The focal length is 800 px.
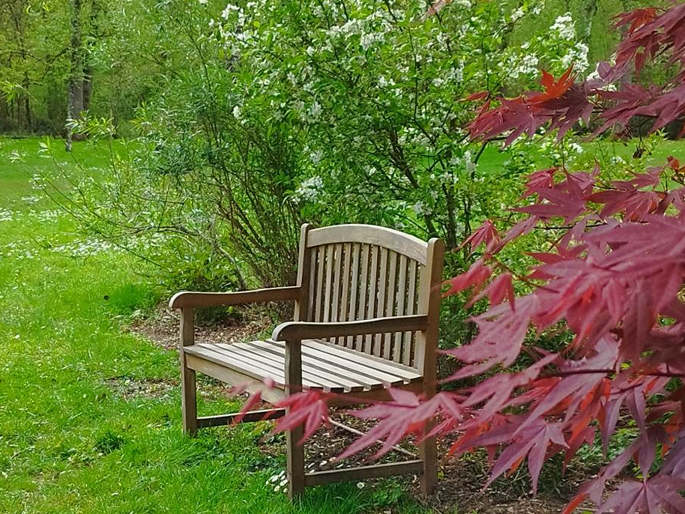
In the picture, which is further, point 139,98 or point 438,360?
point 139,98

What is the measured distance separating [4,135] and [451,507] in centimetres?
3748

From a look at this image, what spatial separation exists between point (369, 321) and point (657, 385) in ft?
6.68

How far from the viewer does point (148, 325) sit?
6.76m

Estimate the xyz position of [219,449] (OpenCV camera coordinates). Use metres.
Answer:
(-0.65, 1.01, 4.13)

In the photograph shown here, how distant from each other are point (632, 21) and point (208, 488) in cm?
268

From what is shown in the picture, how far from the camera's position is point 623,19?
6.24 ft

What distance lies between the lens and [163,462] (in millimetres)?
3934

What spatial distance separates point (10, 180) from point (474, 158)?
1743 centimetres

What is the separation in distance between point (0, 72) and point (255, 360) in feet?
92.9

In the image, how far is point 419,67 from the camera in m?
4.36

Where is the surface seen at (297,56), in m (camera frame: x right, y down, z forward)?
(-0.24, -1.07, 4.31)

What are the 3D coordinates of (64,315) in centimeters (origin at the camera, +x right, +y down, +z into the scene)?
(-247, 51, 698)

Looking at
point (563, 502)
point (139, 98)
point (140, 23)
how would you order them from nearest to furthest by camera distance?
point (563, 502)
point (140, 23)
point (139, 98)

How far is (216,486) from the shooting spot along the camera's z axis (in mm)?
3648

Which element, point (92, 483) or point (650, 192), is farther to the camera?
point (92, 483)

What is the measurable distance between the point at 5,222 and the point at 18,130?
28.2 m

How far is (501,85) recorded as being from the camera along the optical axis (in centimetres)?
449

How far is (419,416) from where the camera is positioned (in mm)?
1019

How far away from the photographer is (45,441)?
4.26 meters

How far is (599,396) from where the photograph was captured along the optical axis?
1.13 meters

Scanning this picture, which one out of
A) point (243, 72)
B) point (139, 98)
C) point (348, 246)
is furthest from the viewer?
point (139, 98)

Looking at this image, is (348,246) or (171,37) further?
(171,37)
